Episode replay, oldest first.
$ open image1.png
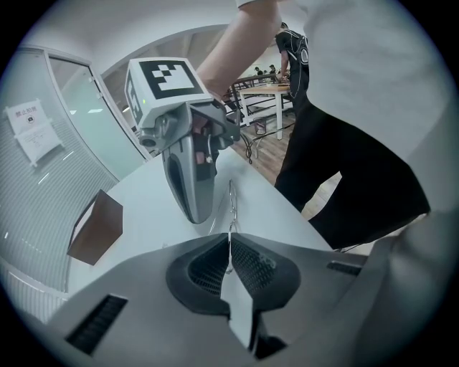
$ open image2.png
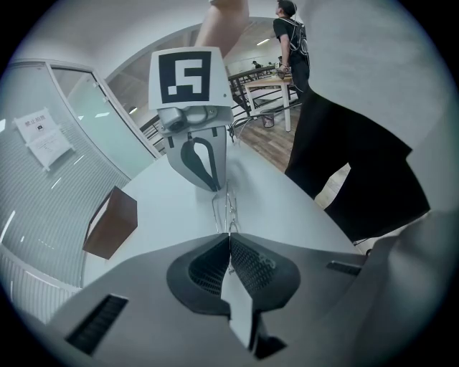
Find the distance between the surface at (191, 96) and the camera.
3.6 inches
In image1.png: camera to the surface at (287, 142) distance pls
55.9 inches
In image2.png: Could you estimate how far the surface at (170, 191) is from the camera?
10.9 inches
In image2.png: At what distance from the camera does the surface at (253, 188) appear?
7.4 inches
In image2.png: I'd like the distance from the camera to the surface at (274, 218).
5.6 inches
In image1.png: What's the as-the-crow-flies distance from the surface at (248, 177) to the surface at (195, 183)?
5.1 inches
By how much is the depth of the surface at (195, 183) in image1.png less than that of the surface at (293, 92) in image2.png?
68.8 inches
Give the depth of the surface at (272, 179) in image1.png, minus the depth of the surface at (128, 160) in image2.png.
-9.6 inches
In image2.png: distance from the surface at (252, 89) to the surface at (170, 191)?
131.8 inches
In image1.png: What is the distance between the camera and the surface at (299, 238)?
4.6 inches
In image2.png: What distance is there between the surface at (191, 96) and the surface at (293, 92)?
120.0 inches
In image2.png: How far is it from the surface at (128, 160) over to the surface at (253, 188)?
78.9 inches
